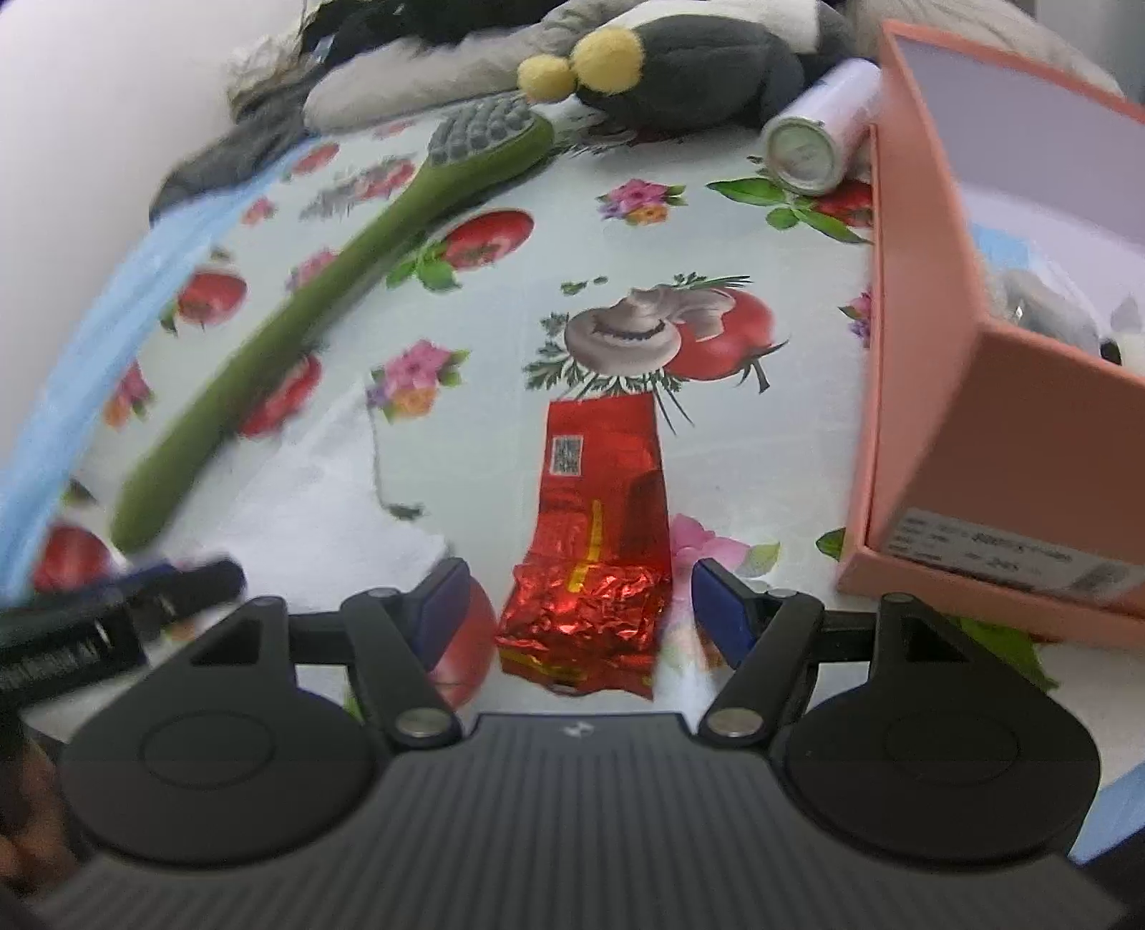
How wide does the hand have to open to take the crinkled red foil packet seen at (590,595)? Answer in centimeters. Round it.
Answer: roughly 5 cm
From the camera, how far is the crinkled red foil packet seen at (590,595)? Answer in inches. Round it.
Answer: roughly 6 in
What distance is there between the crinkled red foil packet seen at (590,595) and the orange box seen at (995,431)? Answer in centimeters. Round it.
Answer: roughly 12 cm
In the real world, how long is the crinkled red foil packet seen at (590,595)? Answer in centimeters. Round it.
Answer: roughly 10 cm
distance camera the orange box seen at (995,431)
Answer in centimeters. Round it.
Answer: roughly 8 cm
